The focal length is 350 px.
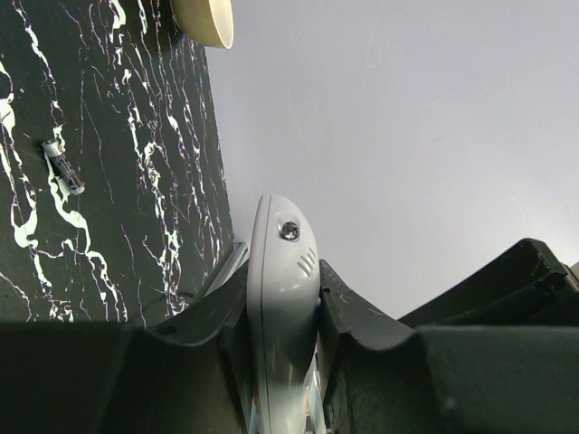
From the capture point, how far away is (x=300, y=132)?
2.236ft

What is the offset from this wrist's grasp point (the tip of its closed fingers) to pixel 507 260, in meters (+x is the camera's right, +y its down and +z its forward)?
(0.103, 0.000, 0.014)

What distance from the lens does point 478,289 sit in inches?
6.59

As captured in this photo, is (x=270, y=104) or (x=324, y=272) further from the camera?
(x=270, y=104)

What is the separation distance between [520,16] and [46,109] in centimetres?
70.8

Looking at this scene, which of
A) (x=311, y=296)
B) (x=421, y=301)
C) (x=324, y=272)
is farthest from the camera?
(x=421, y=301)

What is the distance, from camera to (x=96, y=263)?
294 mm

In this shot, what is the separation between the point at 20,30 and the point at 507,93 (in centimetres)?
70.1

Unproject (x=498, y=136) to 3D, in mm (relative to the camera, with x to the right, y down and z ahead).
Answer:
(389, -156, 653)

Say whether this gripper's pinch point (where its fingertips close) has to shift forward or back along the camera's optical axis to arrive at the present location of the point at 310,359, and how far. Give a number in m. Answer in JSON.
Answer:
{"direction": "back", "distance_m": 0.044}

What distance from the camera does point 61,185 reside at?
259 millimetres

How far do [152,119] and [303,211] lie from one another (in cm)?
38.9

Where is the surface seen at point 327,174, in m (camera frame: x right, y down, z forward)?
(0.074, -0.090, 0.703)

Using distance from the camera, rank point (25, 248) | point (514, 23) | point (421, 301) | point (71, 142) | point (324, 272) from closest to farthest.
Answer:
point (324, 272) → point (25, 248) → point (71, 142) → point (514, 23) → point (421, 301)

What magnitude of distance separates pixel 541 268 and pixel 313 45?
590 mm

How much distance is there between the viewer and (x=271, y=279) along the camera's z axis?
0.092 metres

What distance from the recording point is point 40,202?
240 mm

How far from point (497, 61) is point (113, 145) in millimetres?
637

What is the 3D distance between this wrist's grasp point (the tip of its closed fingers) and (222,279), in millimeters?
485

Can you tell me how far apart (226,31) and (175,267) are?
353 mm

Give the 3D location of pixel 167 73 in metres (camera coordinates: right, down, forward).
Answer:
(-0.156, -0.186, 0.445)

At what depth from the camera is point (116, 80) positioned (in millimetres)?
335

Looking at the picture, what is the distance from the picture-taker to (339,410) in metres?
0.073

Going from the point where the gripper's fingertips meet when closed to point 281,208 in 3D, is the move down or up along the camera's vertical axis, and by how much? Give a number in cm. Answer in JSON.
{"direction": "up", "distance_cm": 2.3}

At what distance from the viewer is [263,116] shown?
2.219 ft

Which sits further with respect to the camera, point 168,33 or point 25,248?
point 168,33

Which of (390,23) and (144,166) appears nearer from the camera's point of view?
(144,166)
